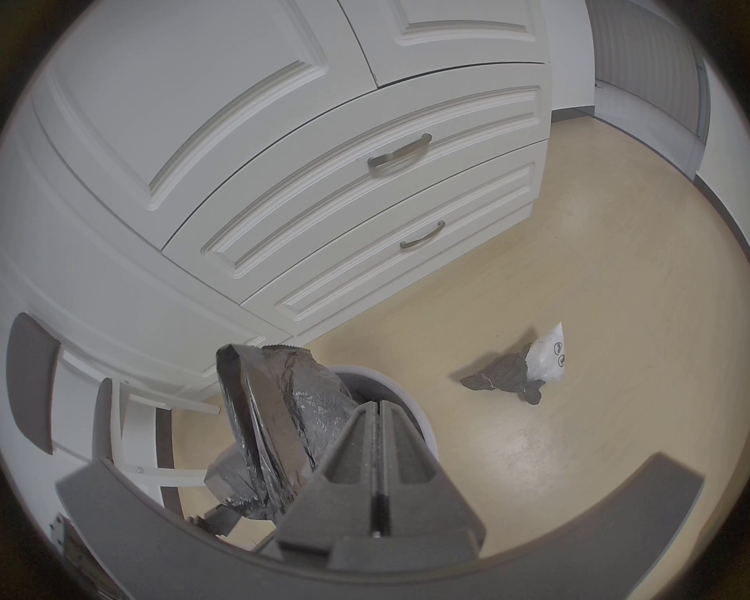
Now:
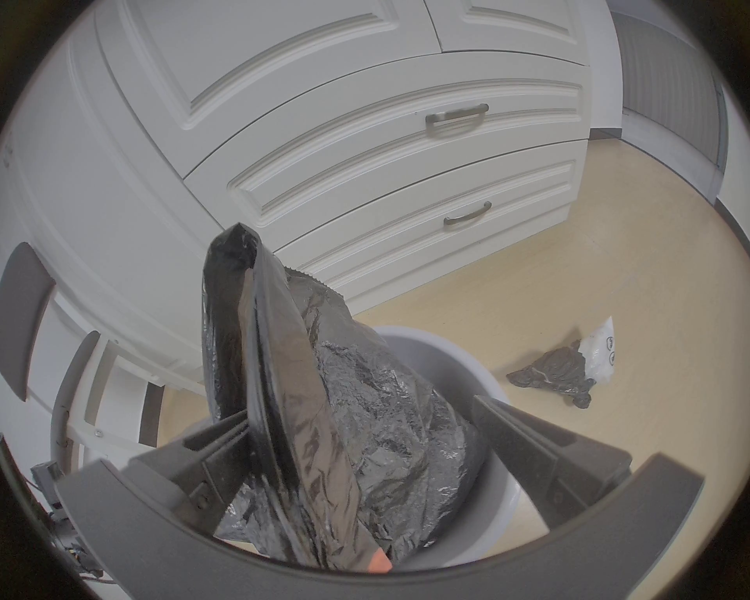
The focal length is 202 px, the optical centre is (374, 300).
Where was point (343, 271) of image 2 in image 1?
[315, 299]
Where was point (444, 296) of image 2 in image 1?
[410, 306]
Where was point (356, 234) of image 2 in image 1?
[321, 270]
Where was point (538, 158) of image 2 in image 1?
[492, 170]
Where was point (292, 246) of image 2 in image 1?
[266, 289]
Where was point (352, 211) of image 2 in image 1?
[313, 252]
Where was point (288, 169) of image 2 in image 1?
[250, 230]
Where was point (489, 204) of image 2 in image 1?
[443, 223]
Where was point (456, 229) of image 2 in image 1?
[414, 249]
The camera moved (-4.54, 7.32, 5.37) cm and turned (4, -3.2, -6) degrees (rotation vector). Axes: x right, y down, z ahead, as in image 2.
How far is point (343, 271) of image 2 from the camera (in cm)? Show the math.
In image 1: (315, 299)
Lens distortion: small
With the camera's turn undone = (315, 299) rotated by (-4, 3.2, 6) degrees = (327, 308)
Parallax in y = 308 - 271 = 37 px
Pixels from centre = 308 - 300 = 8 px
Depth = (focal length * move down - pixels from centre * move ahead) / parallax = (202 * 7.32 - 8 * 5.37) / 37 = (1478.64 - 42.96) / 37 = 1435.68 / 37 = 38.8 cm
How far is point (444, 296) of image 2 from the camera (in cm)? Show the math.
In image 1: (410, 306)
Lens distortion: small
With the camera's turn undone = (410, 306) rotated by (-4, 3.2, 6) degrees = (420, 325)
Parallax in y = 325 - 296 = 29 px
Pixels from centre = 325 - 300 = 25 px
Depth = (focal length * move down - pixels from centre * move ahead) / parallax = (202 * 7.32 - 25 * 5.37) / 29 = (1478.64 - 134.25) / 29 = 1344.39 / 29 = 46.4 cm
